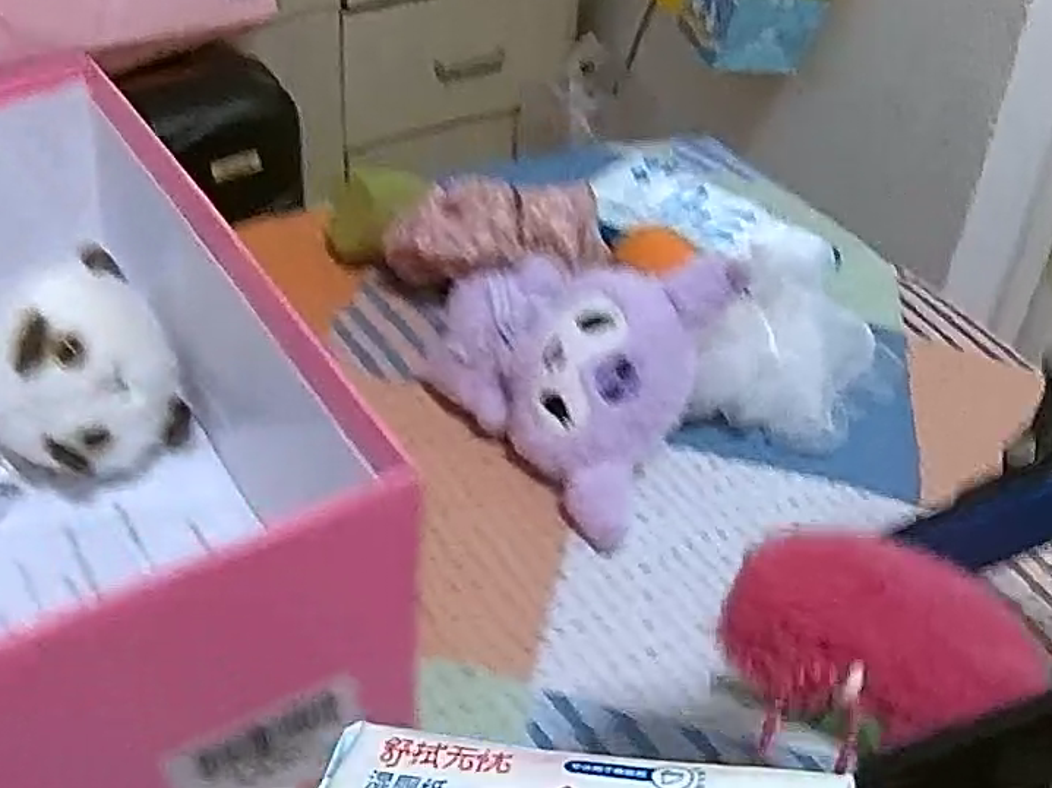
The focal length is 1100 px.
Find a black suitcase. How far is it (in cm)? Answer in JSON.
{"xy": [224, 114], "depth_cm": 90.5}
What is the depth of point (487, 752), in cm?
15.6
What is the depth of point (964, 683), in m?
0.182
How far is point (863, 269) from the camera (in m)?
0.523
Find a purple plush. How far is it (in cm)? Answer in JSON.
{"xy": [581, 366], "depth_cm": 36.7}
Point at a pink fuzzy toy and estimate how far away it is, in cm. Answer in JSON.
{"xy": [890, 636], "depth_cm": 18.8}
